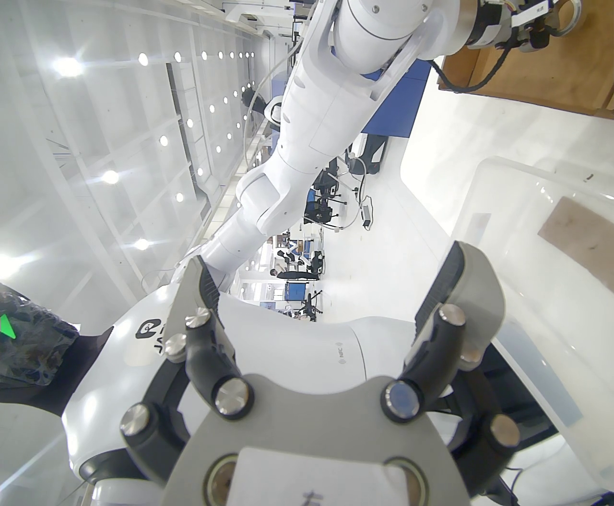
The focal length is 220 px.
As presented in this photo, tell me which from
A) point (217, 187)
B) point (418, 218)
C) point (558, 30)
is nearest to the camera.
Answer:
point (558, 30)

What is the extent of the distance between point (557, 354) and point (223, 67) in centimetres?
710.0

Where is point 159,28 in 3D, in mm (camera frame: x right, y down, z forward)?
(-2729, -3430, 3508)

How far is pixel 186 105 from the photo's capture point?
13.802 ft

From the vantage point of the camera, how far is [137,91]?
3225 mm

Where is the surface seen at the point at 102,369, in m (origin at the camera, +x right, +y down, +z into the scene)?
(-0.330, 0.196, 0.316)

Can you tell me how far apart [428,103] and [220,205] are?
18.061 ft

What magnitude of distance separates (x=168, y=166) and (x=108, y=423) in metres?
4.744

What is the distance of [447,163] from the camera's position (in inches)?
18.62

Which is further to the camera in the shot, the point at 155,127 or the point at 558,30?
the point at 155,127

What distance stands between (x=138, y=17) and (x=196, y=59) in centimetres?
131.2

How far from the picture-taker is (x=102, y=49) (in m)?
2.696

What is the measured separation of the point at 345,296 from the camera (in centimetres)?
318.0

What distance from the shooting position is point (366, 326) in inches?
16.85

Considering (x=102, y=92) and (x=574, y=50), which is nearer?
(x=574, y=50)

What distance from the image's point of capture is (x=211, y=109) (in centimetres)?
494.1

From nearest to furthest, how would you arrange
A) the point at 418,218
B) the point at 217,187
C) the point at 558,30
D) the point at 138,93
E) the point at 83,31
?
the point at 558,30
the point at 418,218
the point at 83,31
the point at 138,93
the point at 217,187

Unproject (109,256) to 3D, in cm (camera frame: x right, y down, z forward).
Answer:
(-300.0, 27.0, 297.8)

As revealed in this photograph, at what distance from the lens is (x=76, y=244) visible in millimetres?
2552

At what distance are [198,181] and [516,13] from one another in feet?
18.019

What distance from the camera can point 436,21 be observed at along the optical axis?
21.6 centimetres

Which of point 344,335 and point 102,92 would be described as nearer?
point 344,335

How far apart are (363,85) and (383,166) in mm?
2320
